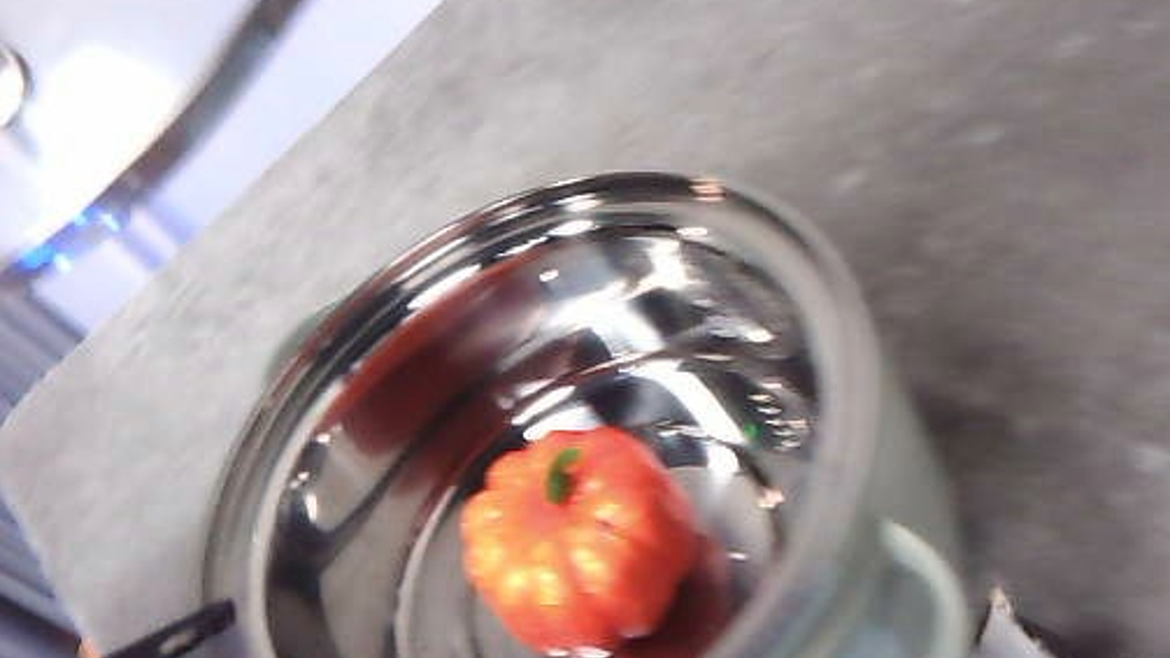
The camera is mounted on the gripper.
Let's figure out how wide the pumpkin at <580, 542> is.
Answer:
7.7 cm.
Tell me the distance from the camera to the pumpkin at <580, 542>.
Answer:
34.5 cm.
